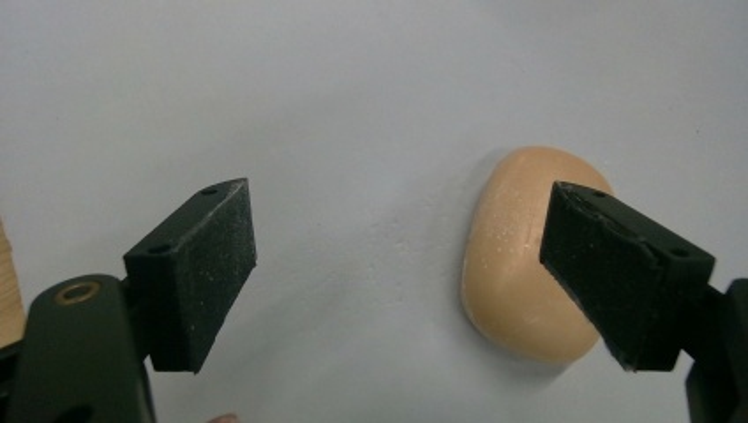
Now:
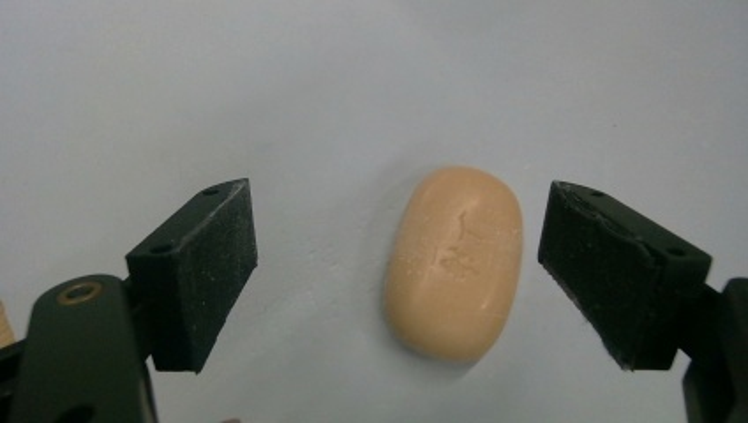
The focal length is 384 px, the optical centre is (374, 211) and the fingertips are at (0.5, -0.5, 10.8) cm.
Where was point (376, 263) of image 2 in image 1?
[447, 245]
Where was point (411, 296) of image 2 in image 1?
[501, 277]
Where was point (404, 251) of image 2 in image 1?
[492, 226]
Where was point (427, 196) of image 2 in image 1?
[514, 171]
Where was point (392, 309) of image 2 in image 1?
[476, 291]
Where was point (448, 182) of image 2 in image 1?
[537, 158]
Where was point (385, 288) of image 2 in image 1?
[464, 269]
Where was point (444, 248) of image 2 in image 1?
[538, 226]
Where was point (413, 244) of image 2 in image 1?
[503, 219]
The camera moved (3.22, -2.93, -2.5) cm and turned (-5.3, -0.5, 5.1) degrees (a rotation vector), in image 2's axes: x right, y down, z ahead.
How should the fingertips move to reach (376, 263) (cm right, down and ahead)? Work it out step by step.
Same point in image 1: (447, 245)
Lens distortion: small
Corrected for the turn = (447, 245) rotated by (5.3, 0.5, -5.1) degrees = (451, 203)
Shift in x = 451 - 376 = 75 px
Pixels from centre = 451 - 374 = 77 px
Depth = (focal length · move right - pixels from centre · move ahead) / shift = (384 · 3.22 - 77 · (-2.5)) / 75 = (1236.48 - (-192.5)) / 75 = 1428.98 / 75 = 19.1 cm
Right of the camera = (x - centre x) · depth / focal length = (376 - 374) · 19.1 / 384 = 0.1 cm
Down from the camera = (y - centre y) · depth / focal length = (263 - 211) · 19.1 / 384 = 2.6 cm
Offset = (right, down, depth) - fingertips = (0.1, 2.6, 19.1) - (0.5, -0.5, 10.8) = (-0.4, 3.1, 8.3) cm
If I closed now, would that point be between the fingertips? no
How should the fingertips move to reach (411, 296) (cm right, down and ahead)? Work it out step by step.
Same point in image 1: (501, 277)
Lens distortion: small
Corrected for the turn = (501, 277) rotated by (5.3, 0.5, -5.1) degrees = (507, 230)
Shift in x = 507 - 411 = 96 px
Pixels from centre = 507 - 374 = 133 px
Depth = (focal length · move right - pixels from centre · move ahead) / shift = (384 · 3.22 - 133 · (-2.5)) / 96 = (1236.48 - (-332.5)) / 96 = 1568.98 / 96 = 16.3 cm
Right of the camera = (x - centre x) · depth / focal length = (411 - 374) · 16.3 / 384 = 1.6 cm
Down from the camera = (y - centre y) · depth / focal length = (296 - 211) · 16.3 / 384 = 3.6 cm
Offset = (right, down, depth) - fingertips = (1.6, 3.6, 16.3) - (0.5, -0.5, 10.8) = (1.1, 4.1, 5.5) cm
If I closed now, would that point be between the fingertips? no
